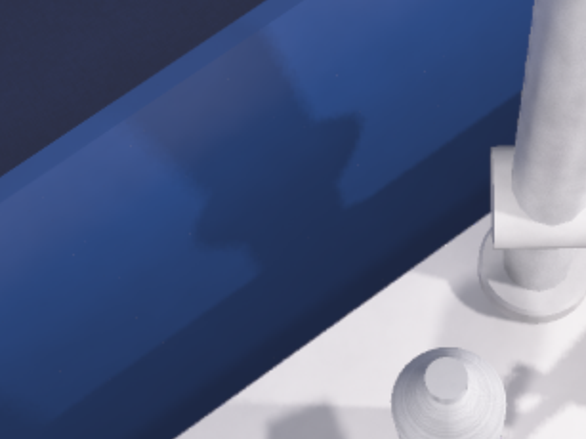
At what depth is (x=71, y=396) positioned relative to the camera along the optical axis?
1.21m

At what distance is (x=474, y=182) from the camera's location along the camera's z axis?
1.45 metres

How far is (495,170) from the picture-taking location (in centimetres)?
84.5

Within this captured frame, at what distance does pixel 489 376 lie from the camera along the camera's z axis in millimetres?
762

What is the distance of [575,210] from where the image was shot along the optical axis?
0.81 metres

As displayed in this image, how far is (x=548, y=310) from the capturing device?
992 millimetres

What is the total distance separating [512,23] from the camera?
3.736 ft
